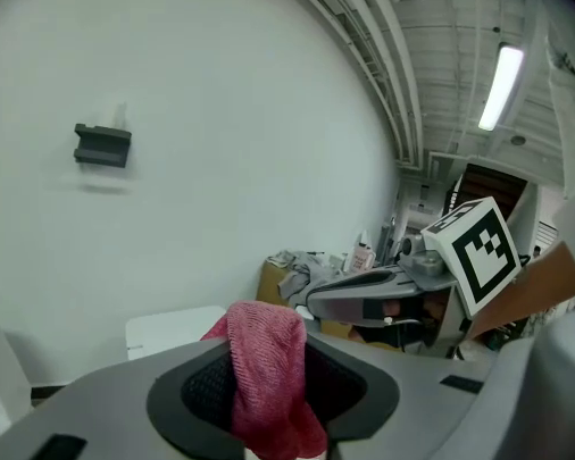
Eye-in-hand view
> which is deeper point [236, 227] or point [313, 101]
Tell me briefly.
Point [313, 101], I'd say.
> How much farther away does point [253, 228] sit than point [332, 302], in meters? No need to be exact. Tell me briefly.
Just about 0.72 m.
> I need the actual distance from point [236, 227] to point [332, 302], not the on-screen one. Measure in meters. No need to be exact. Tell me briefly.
Looks like 0.70 m.
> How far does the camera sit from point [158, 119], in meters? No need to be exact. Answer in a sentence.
The camera is 0.45 m from point [158, 119].
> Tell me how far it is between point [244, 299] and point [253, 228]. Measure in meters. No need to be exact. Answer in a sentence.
I get 0.42 m.
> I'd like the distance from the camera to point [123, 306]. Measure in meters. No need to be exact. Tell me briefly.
0.44 m.
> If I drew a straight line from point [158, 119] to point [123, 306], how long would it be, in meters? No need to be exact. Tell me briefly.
Roughly 0.69 m.
